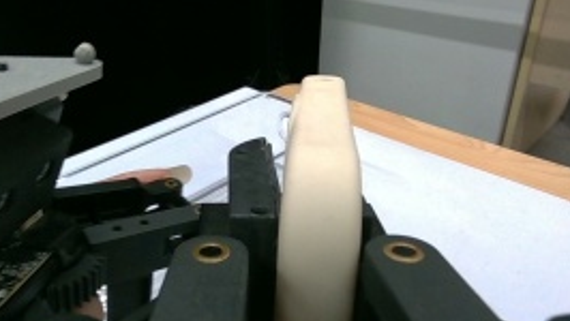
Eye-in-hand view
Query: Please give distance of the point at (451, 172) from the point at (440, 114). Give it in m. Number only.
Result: 1.231
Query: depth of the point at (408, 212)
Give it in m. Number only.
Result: 0.409
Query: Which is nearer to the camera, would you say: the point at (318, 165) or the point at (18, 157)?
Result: point at (318, 165)
